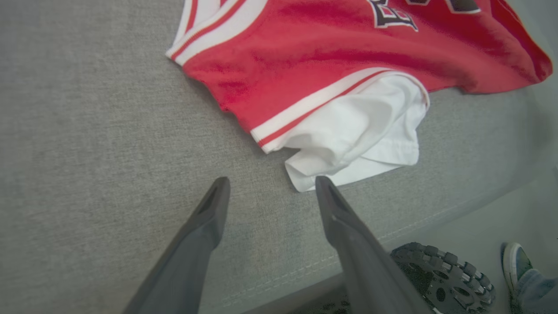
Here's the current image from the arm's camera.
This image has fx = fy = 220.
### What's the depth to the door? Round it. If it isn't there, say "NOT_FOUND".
NOT_FOUND

### Where in the image do you see the white fabric, and how far from the camera (in cm)? If it isn't there, say "NOT_FOUND".
(x=362, y=140), 12 cm

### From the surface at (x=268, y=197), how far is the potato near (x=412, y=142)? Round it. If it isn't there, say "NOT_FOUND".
NOT_FOUND

